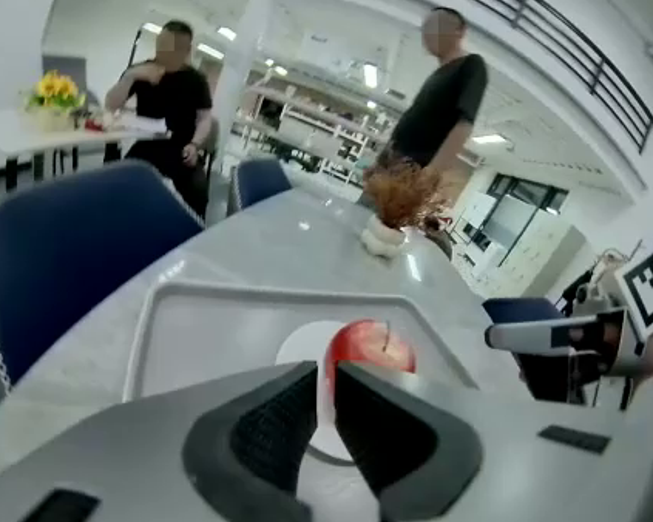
What distance separates the spot at pixel (x=392, y=374) from the camera (metres)? Digits only.
Answer: 0.089
How much distance separates the camera from the spot at pixel (x=459, y=132) (metres)? Digits only.
Answer: 0.754
How far into the scene is the tray seen at (x=203, y=322), counting from the camera (metres)? Digits only.
Answer: 0.224
what is distance of the spot at pixel (x=405, y=317) to the camera
Use metres. Digits only.
Answer: 0.375
Is the spot at pixel (x=522, y=260) nearer to the point the photo was taken from than the spot at pixel (x=122, y=288)? Reply YES or NO.
Answer: NO
